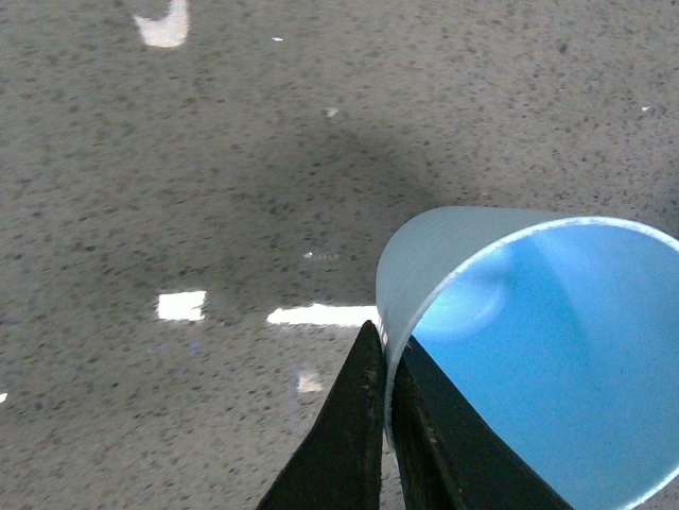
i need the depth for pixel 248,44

Somewhere near 17.1 centimetres.

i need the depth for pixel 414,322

Somewhere near 8.2 centimetres.

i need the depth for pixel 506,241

Somewhere near 7.8 centimetres.

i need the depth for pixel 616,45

Somewhere near 21.0 centimetres.

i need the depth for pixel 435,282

Somewhere near 8.3 centimetres.

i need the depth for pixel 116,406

Somewhere near 17.6 centimetres.

